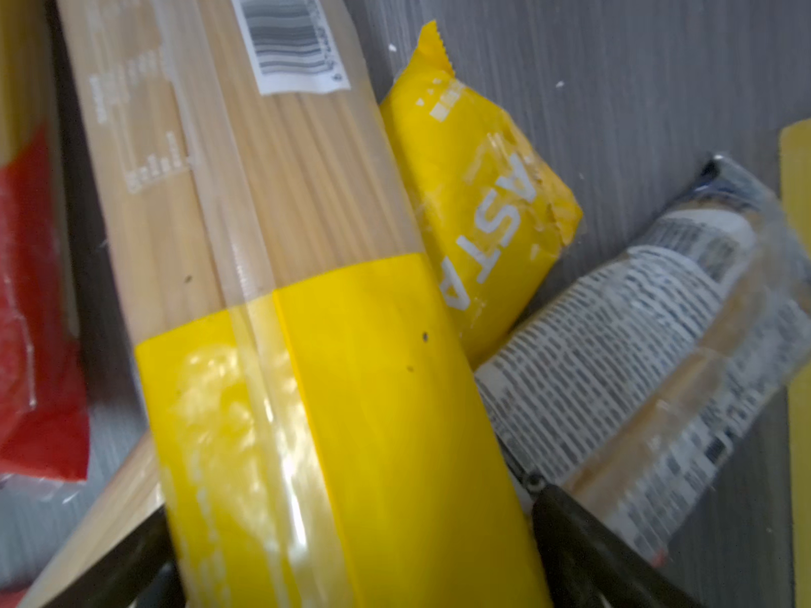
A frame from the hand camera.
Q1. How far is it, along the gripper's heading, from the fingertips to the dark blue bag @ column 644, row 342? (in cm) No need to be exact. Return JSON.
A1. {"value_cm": 3}

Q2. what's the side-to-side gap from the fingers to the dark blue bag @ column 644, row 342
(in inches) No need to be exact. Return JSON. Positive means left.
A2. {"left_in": -4}

